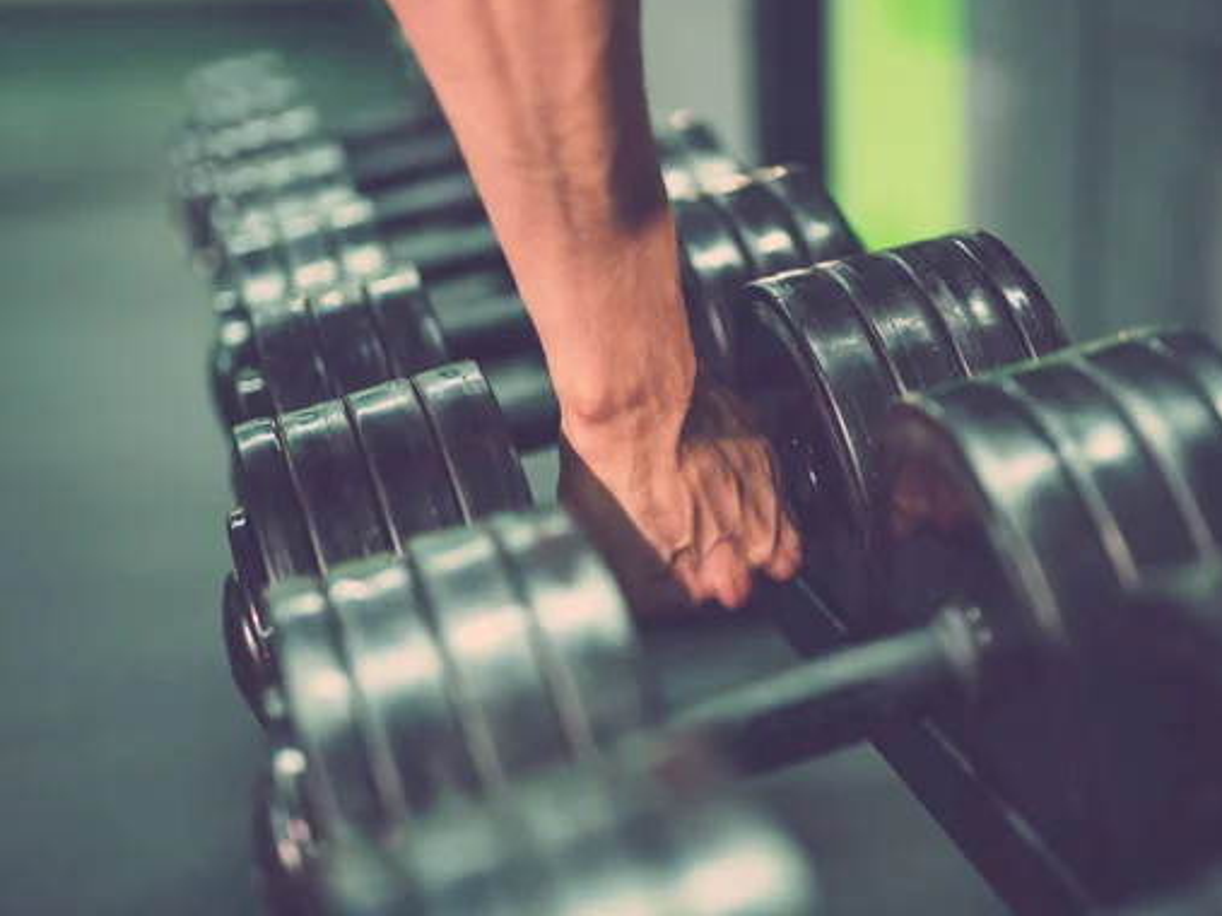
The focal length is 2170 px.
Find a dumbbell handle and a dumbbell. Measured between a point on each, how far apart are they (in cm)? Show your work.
Dumbbell handle: at (842, 695), depth ≈ 82.2 cm
Dumbbell: at (582, 659), depth ≈ 76.2 cm
Gap across the image ≈ 9.7 cm
Depth gap = 82.2 - 76.2 = 6.0 cm
Distance = √(gap across the image² + depth gap²) = √(9.7² + 6.0²) = 11.4 cm
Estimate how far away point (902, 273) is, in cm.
95.6
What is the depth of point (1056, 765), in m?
0.87
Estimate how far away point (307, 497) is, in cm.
92.3
